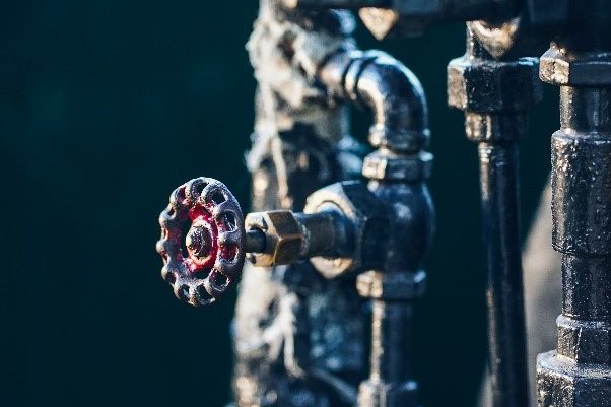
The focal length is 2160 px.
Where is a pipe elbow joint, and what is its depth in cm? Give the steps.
Position in the image: (382, 97)
Endpoints: (339, 52), (426, 145)
Size in the image = sqrt((426 - 339)^2 + (145 - 52)^2) = 127 px
Actual size: about 6.3 cm
Distance = focal length * actual size / size in the image = 2160 * 6.3 / 127 = 107.1 cm
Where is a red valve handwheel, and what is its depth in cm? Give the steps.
Position in the image: (201, 241)
Endpoints: (199, 306), (203, 178)
Size in the image = sqrt((203 - 199)^2 + (306 - 178)^2) = 128 px
Actual size: about 5.4 cm
Distance = focal length * actual size / size in the image = 2160 * 5.4 / 128 = 91.1 cm
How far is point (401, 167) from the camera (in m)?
1.051
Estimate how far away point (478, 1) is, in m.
0.826
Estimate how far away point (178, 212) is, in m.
0.918
